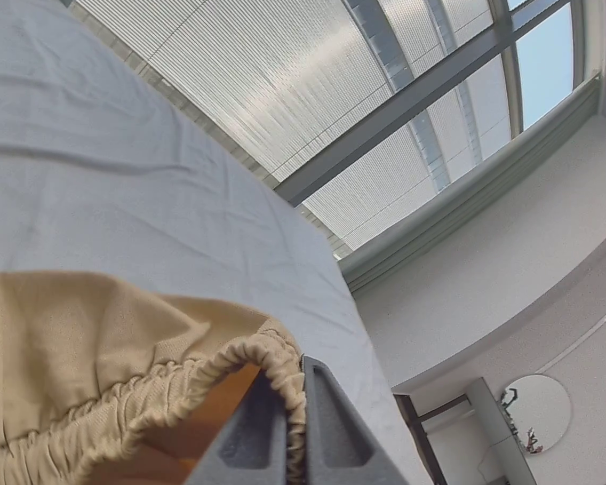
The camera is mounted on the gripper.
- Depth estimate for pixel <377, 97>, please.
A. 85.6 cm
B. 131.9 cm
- B.
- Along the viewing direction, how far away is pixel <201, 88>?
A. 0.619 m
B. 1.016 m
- B.
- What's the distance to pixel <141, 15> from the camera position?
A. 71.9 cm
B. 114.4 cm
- A.
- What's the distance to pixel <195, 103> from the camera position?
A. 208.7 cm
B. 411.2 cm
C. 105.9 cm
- C.
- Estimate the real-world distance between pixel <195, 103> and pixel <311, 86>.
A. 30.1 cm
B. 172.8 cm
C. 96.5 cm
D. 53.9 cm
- D.
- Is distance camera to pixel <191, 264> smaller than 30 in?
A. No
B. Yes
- B.
